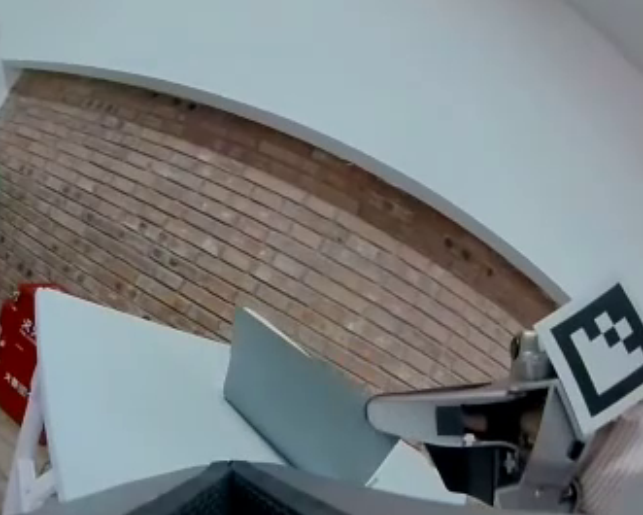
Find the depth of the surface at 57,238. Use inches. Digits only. 35.2
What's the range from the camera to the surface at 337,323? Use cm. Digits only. 98.1
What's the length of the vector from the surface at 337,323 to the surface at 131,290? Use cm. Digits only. 74.7
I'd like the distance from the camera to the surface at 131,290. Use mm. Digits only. 904
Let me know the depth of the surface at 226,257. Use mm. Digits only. 971
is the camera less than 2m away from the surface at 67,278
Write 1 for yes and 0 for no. 1
